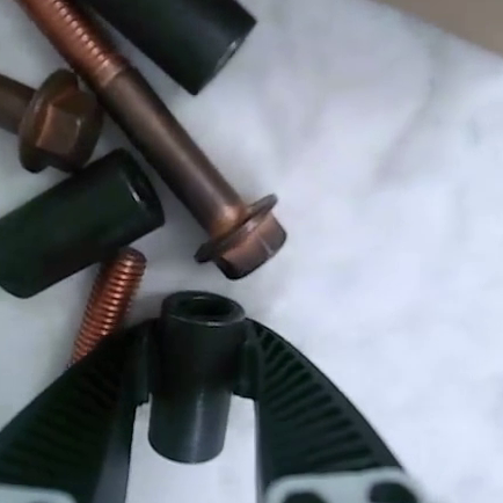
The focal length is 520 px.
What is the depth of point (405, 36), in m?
0.101
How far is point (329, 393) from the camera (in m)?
0.100
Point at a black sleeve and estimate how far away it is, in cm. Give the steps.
Location: (192, 391)
Edges: (172, 459), (210, 293)
Span in pixels = sqrt((210 - 172)^2 + (459 - 293)^2) = 170 px
Actual span ≈ 3.7 cm
Distance from the camera = focal length * actual span / span in pixels = 520 * 3.7 / 170 = 11.3 cm
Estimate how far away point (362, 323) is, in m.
0.120
